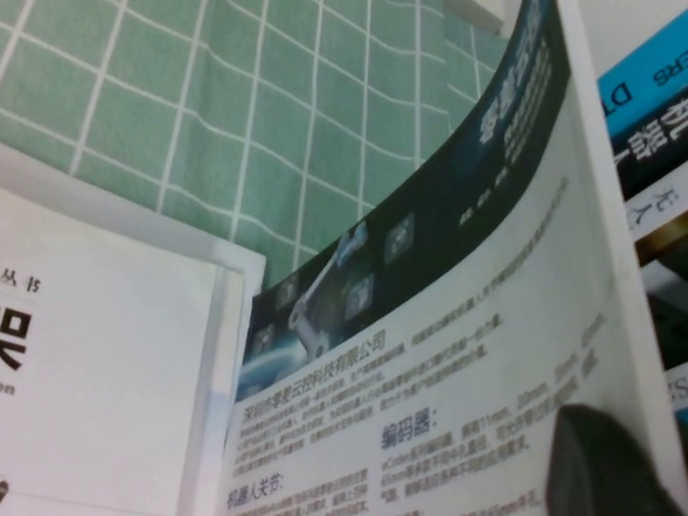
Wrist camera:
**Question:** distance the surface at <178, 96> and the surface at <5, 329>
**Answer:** 17.2 cm

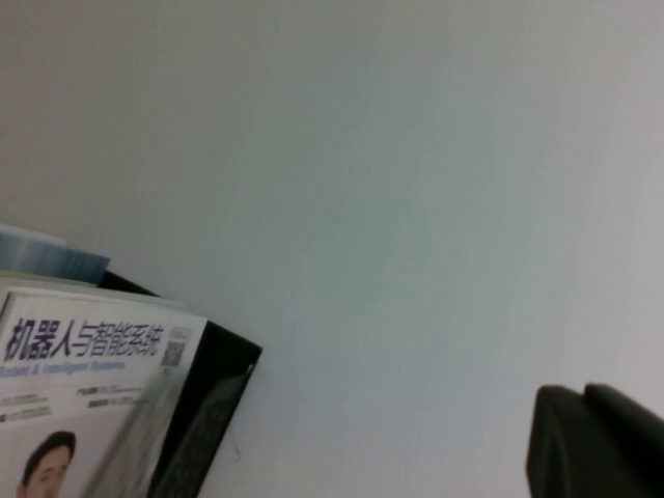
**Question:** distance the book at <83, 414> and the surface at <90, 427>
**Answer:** 1.8 cm

